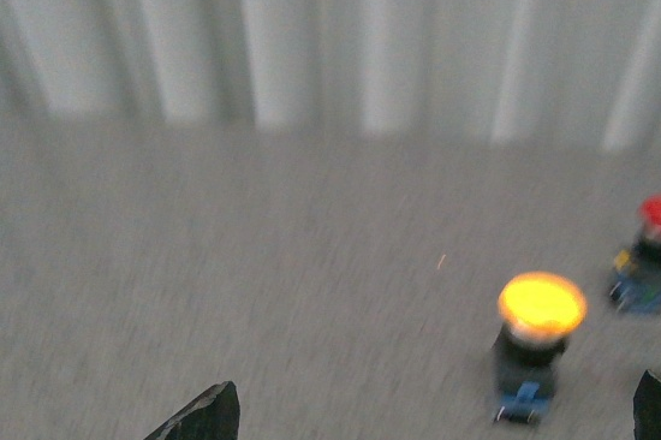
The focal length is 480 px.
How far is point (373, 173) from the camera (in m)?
0.522
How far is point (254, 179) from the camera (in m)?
0.509
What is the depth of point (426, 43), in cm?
56.8
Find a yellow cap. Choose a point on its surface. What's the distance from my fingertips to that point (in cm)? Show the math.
Where the fingertips would meet: at (426, 393), depth ≈ 10.2 cm
Yellow cap: at (541, 302), depth ≈ 22.2 cm
Ahead = object depth - fingertip depth = 22.2 - 10.2 = 12.0 cm
Right of the fingertips ≈ 6.4 cm
Down from the fingertips ≈ -1.7 cm
Distance = √(ahead² + right² + down²) = √(12.0² + 6.4² + (-1.7)²) = 13.7 cm
